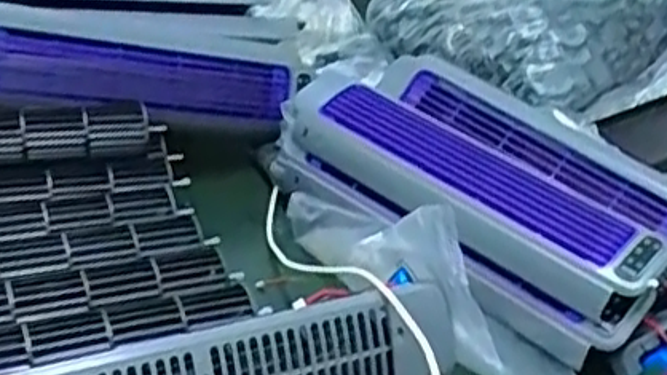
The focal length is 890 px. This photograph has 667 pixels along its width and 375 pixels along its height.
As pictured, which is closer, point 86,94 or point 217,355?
point 217,355

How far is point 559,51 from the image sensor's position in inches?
30.24

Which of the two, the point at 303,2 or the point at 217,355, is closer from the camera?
the point at 217,355

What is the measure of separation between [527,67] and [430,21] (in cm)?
11.3

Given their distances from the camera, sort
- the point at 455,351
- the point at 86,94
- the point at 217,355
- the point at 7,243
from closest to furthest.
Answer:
the point at 217,355, the point at 455,351, the point at 7,243, the point at 86,94

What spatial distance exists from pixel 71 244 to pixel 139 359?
0.162 meters

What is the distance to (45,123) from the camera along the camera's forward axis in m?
0.628

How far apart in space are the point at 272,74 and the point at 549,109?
0.231 meters

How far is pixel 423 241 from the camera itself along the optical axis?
1.784 ft

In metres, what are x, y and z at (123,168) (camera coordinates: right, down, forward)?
(-0.154, -0.014, 0.654)

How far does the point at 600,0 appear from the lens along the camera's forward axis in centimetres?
82.6

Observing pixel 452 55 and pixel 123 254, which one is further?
pixel 452 55

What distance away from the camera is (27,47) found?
2.024 feet

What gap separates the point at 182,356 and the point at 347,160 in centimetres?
25.9

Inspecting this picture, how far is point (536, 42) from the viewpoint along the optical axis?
2.532 ft

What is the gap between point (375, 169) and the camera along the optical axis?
657mm

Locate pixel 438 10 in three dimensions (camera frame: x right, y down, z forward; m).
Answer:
(0.097, -0.165, 0.830)

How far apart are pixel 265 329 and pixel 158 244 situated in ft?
0.537

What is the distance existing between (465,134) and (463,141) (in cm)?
1.1

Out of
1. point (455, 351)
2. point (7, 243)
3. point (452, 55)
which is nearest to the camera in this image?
point (455, 351)

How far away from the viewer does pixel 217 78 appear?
70.7 cm

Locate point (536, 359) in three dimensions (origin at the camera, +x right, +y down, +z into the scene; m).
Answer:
(0.132, 0.112, 0.580)

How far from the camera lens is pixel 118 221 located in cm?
61.7
